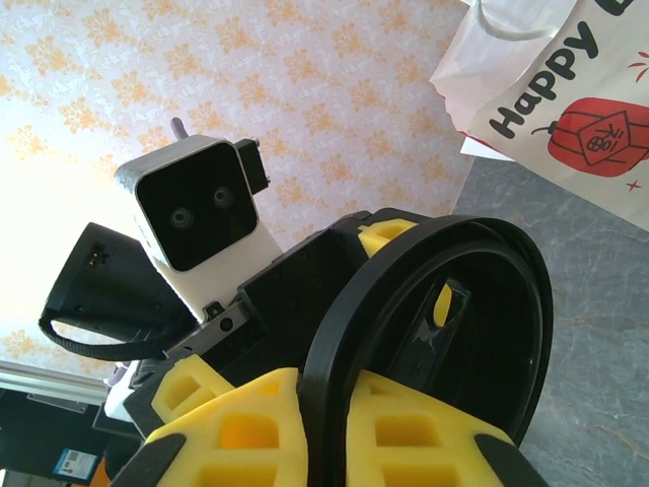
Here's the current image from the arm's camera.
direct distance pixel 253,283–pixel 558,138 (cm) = 20.1
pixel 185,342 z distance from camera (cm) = 15.7
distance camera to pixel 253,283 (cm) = 16.4
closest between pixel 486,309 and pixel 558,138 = pixel 486,309
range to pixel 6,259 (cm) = 68.0
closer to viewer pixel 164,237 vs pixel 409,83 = pixel 164,237
